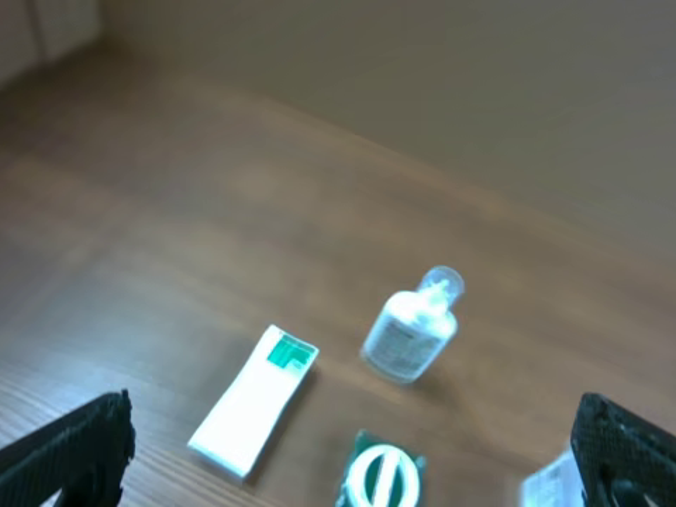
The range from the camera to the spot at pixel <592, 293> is 23 in.
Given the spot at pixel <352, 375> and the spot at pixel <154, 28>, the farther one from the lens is the spot at pixel <154, 28>.
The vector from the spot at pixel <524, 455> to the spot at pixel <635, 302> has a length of 12 in.
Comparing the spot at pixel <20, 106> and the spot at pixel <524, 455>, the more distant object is the spot at pixel <20, 106>.
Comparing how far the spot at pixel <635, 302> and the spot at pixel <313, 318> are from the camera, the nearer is the spot at pixel <313, 318>.
